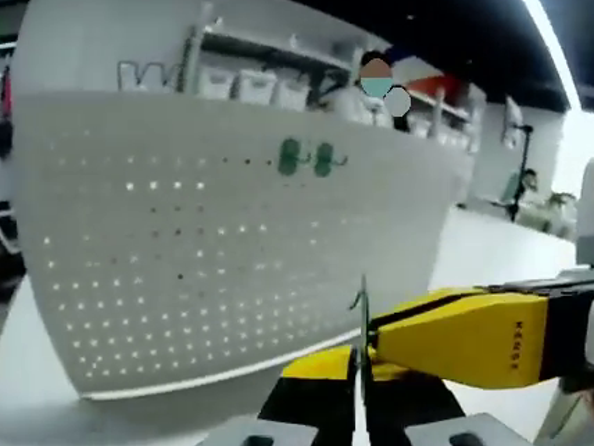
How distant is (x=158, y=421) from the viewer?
11.46 inches

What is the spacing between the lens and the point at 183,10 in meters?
2.062

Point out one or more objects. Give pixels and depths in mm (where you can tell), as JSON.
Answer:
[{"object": "thin metal hook wire", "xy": [364, 309]}, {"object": "white pegboard", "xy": [225, 229], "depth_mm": 331}]

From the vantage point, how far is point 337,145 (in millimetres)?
373

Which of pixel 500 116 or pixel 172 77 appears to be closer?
pixel 172 77

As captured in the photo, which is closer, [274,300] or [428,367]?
[428,367]

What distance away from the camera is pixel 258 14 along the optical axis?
2.430m

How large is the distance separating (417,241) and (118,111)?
0.529 meters

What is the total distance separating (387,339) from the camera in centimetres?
7.4

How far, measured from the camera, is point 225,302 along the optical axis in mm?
359

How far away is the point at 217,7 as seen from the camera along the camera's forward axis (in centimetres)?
220.5

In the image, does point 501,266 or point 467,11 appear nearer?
point 501,266

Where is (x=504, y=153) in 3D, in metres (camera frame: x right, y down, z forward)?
(3.552, -1.201, 4.099)

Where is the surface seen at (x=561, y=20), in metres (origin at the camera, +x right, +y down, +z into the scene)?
(2.709, -2.219, 1.605)

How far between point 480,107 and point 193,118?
208.32 inches

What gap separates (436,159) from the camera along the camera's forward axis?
0.499 metres

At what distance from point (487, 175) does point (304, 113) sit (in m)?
5.128

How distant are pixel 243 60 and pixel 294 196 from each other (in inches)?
102.28
